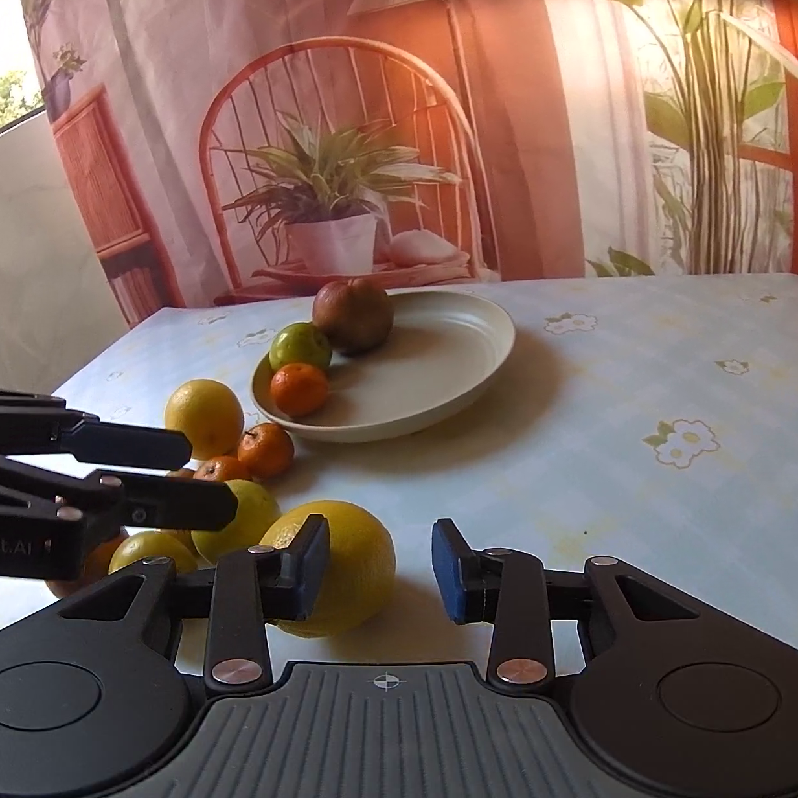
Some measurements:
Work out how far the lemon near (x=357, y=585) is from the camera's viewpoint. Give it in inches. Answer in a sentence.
That's 5.9 inches.

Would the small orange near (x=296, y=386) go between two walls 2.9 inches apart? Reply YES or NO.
YES

